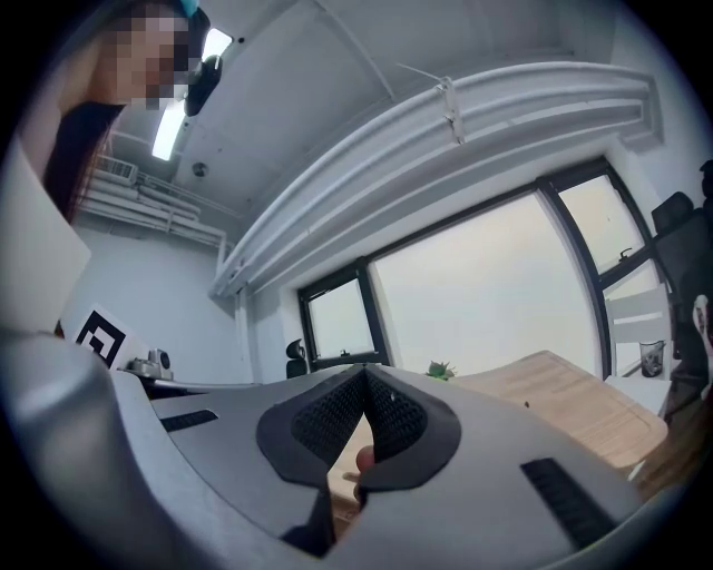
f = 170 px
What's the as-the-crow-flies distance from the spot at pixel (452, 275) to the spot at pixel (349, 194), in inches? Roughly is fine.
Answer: Roughly 39 inches.
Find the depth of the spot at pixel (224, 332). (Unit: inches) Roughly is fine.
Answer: 76 inches or so.
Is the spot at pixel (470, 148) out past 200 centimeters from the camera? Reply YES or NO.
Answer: NO
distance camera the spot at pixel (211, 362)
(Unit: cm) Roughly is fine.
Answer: 162 centimeters, roughly.
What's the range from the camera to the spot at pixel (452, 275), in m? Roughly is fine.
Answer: 1.22 meters, roughly.
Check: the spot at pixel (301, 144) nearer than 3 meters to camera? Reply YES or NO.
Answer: YES
